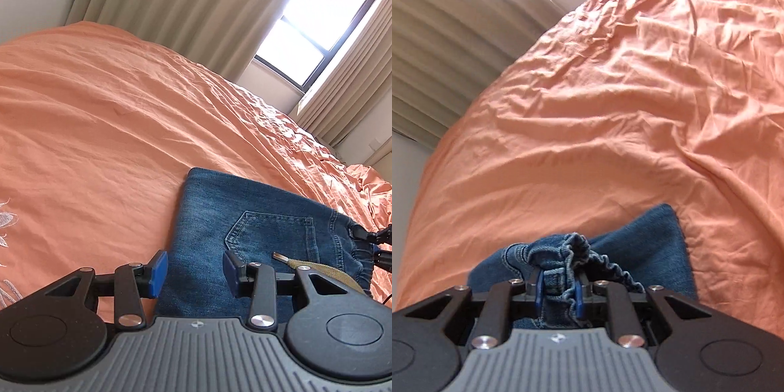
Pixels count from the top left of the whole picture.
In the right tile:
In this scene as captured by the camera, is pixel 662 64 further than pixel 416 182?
No

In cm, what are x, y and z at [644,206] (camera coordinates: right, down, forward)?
(6.1, 1.0, 26.4)

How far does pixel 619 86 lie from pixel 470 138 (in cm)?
56.5

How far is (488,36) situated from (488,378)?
1603 mm

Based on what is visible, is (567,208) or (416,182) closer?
(567,208)

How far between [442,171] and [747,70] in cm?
93.0

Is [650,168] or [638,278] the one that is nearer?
[638,278]

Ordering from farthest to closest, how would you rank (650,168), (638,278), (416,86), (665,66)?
(416,86) > (665,66) > (650,168) > (638,278)

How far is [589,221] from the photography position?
296 millimetres

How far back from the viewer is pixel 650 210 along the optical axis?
24.5 centimetres

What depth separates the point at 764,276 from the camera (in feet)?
0.53

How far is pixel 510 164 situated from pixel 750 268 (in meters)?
0.42

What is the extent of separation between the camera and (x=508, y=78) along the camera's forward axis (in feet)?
2.59

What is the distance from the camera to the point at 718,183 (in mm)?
224

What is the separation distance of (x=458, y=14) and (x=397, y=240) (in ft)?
4.66

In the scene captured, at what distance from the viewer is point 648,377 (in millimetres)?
42

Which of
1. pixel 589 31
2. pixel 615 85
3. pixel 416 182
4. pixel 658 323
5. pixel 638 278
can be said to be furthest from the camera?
pixel 416 182

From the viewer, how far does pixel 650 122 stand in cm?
30.1

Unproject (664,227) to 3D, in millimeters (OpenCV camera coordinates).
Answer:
(74, 29, 231)

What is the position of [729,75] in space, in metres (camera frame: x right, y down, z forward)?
(0.185, -0.155, 0.254)

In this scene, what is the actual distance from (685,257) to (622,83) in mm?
287

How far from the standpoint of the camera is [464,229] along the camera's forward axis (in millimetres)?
489

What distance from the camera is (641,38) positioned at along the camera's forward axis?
15.73 inches
